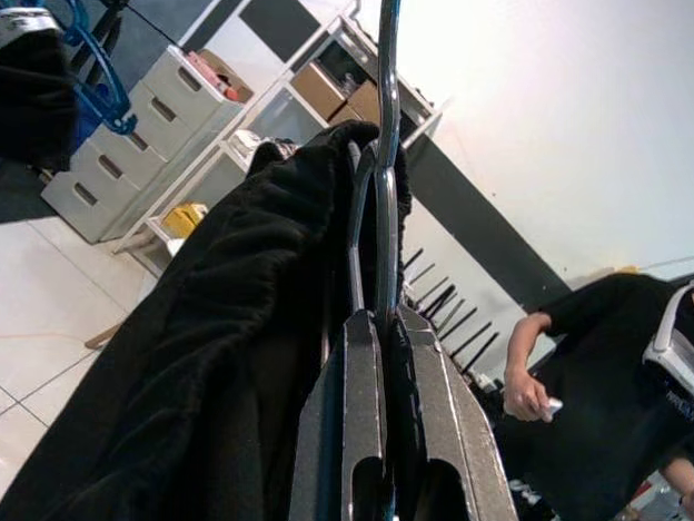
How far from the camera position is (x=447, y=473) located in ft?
0.210

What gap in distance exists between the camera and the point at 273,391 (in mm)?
122

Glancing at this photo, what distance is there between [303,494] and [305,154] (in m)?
0.133

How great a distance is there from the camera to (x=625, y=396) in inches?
39.48

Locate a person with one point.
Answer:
(613,383)

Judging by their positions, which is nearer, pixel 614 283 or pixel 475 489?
pixel 475 489

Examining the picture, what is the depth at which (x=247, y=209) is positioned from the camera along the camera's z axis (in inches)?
6.57

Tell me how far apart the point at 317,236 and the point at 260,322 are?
0.135 ft

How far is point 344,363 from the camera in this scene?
3.11 inches

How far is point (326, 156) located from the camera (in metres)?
0.172

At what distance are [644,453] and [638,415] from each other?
0.275 feet

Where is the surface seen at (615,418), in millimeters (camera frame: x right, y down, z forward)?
(602, 354, 998)

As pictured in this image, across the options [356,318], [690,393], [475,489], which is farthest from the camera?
[690,393]

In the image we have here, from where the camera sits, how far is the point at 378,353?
85 millimetres

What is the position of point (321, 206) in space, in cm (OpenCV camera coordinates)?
(-0.9, -2.0, 16.5)

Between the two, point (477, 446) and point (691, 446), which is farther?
point (691, 446)

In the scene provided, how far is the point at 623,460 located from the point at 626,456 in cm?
1.1

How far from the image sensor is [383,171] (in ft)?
0.368
